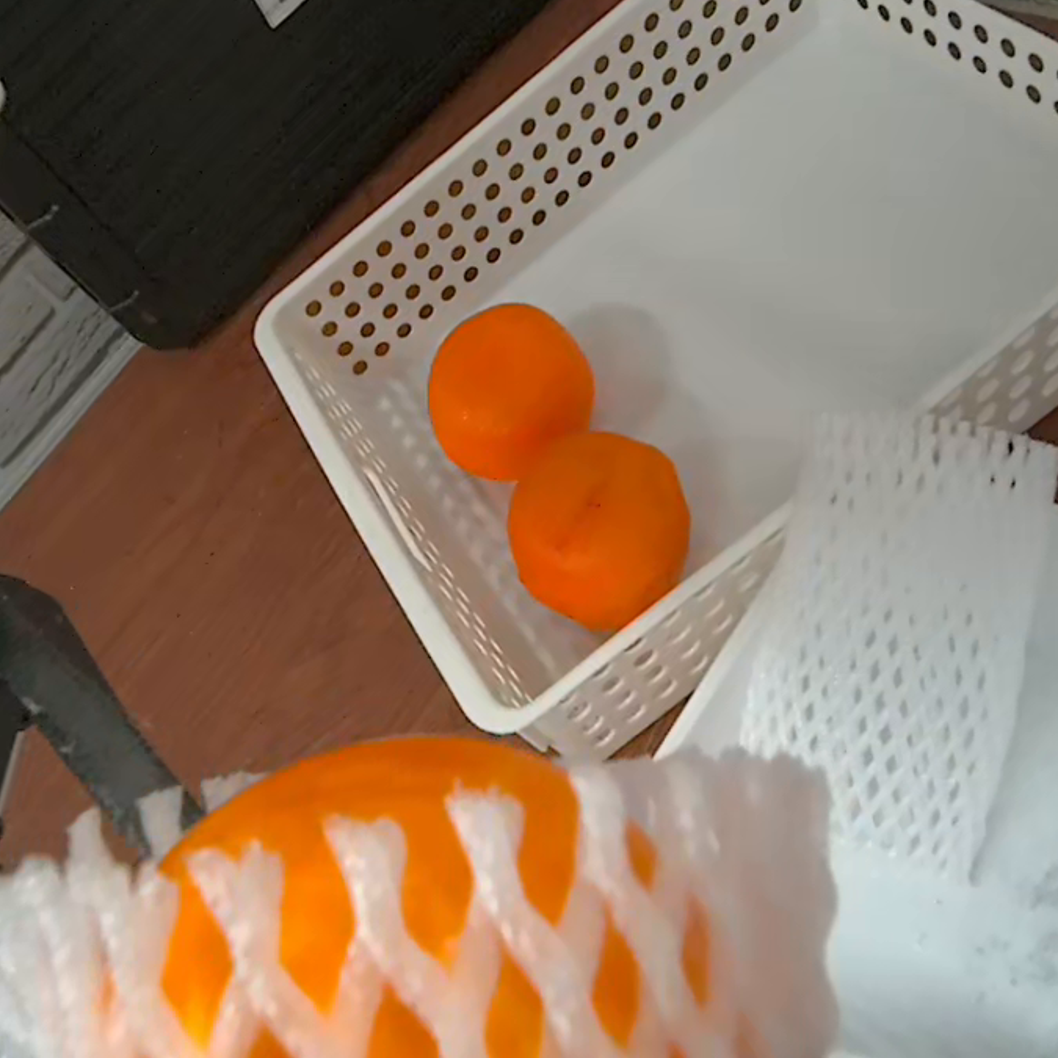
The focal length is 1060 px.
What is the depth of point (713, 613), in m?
0.37
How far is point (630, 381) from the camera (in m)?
0.50
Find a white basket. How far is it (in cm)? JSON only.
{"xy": [828, 198], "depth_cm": 48.8}
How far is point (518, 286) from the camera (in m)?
0.55
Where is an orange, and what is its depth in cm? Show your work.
Pixel: (505, 380)
Opposite edges: (438, 438), (573, 339)
Size in pixels = √((573 − 438)² + (438 − 339)²) = 167 px
True size ≈ 7.2 cm
Depth = focal length × true size ÷ size in pixels = 1060 × 7.2 ÷ 167 = 45.7 cm
